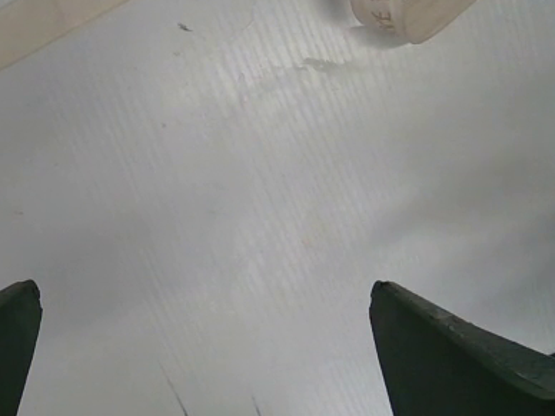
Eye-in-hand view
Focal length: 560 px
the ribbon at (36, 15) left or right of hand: Left.
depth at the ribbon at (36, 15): 27 cm.
